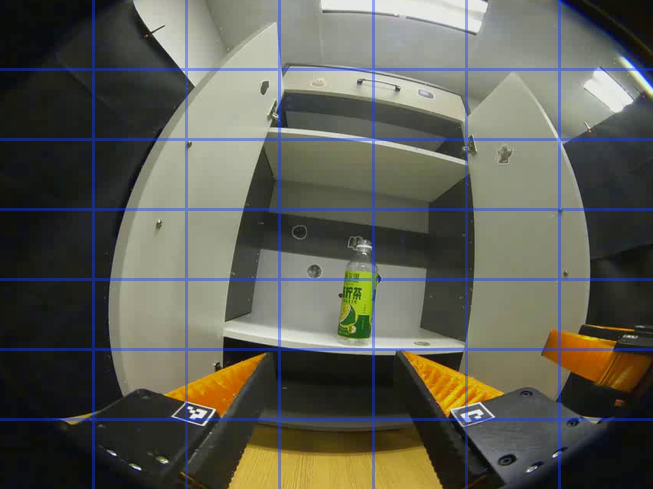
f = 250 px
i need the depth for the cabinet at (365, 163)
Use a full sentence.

Relative to the camera, the cabinet at (365, 163) sits at a depth of 53.0 cm.

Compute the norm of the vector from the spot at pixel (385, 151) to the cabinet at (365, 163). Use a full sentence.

Taking depth into account, the spot at pixel (385, 151) and the cabinet at (365, 163) are 6.7 cm apart.

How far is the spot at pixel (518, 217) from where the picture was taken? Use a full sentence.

As far as I can tell, the spot at pixel (518, 217) is 30.3 cm from the camera.

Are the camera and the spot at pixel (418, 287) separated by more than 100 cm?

no

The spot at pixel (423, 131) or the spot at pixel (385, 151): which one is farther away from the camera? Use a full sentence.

Given the spot at pixel (423, 131) and the spot at pixel (385, 151), the farther one from the lens is the spot at pixel (423, 131).

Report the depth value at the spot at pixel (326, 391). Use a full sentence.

The estimated depth of the spot at pixel (326, 391) from the camera is 50.6 cm.

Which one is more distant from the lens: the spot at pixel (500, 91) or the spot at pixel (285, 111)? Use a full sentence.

From the camera's viewpoint, the farther of the spot at pixel (500, 91) and the spot at pixel (285, 111) is the spot at pixel (285, 111).

